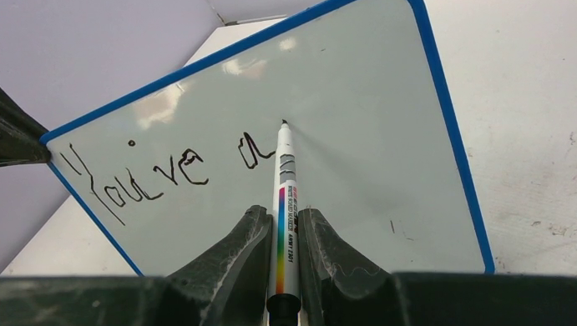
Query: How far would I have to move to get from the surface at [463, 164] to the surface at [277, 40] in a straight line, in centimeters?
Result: 12.5 cm
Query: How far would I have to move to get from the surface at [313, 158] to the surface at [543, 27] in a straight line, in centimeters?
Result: 34.9 cm
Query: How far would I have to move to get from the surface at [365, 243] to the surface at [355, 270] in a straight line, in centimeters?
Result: 17.8 cm
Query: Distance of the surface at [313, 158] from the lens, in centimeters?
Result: That's 22.9 cm.
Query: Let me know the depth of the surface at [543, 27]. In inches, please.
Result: It's about 15.7 in away.
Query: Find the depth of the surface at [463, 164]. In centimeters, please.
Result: Around 20.3 cm.
